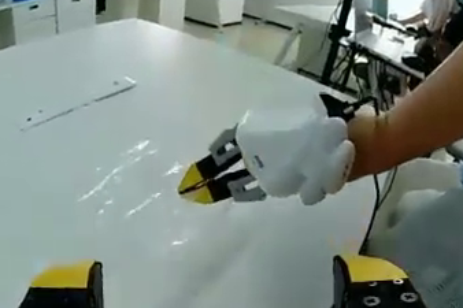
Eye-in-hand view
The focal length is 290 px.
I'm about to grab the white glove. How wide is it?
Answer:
72 mm
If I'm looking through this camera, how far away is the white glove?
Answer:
186 mm
